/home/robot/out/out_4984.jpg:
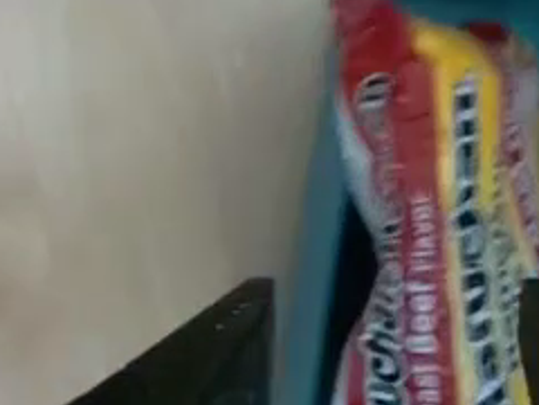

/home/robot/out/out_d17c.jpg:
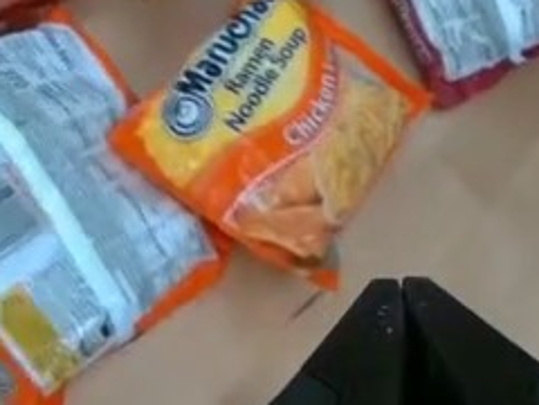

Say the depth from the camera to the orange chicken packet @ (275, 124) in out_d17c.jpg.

323 millimetres

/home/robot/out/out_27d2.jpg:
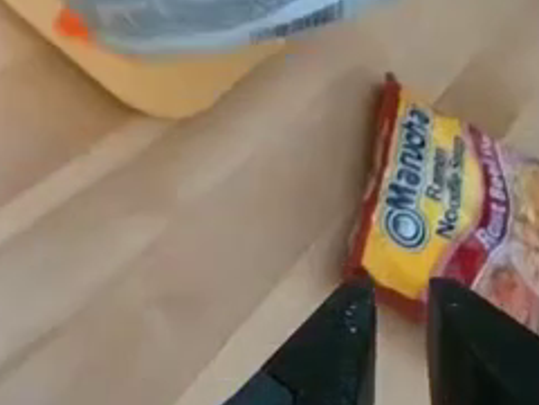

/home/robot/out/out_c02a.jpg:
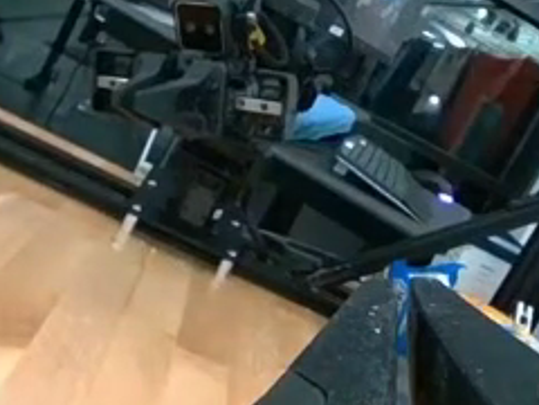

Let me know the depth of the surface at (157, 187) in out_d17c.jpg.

303 millimetres

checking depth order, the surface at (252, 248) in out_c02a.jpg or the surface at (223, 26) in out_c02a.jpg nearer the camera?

the surface at (223, 26) in out_c02a.jpg

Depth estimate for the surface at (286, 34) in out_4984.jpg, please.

224 millimetres

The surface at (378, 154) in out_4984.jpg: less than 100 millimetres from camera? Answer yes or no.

no

